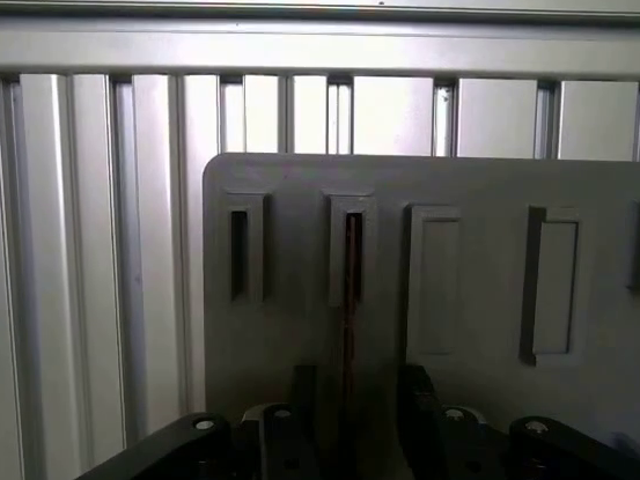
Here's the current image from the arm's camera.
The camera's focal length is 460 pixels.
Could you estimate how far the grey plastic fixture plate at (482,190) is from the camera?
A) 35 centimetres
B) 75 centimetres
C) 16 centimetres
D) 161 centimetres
C
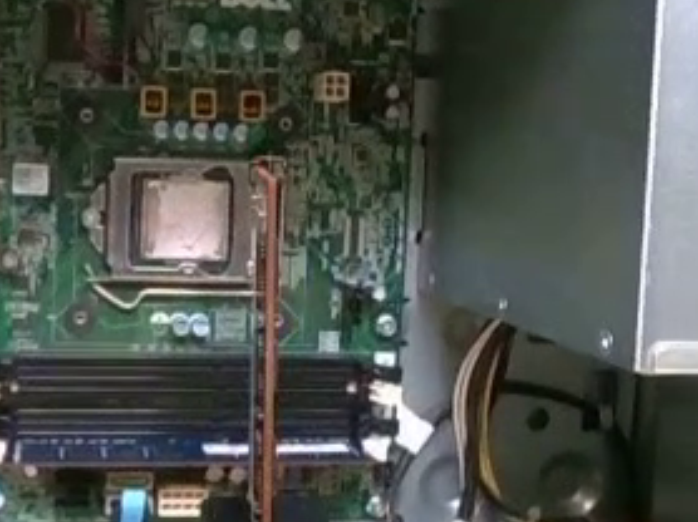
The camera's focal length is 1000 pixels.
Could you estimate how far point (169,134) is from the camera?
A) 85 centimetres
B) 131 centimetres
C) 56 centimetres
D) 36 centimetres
D
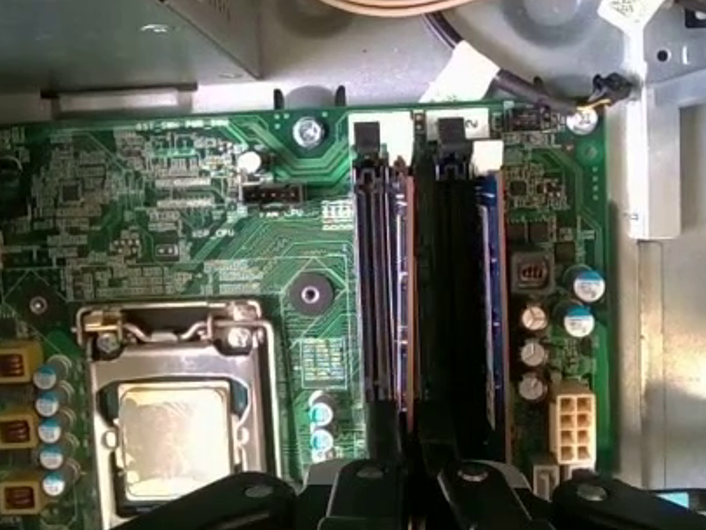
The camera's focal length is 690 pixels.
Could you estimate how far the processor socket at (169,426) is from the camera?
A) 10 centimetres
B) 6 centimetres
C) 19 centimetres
C
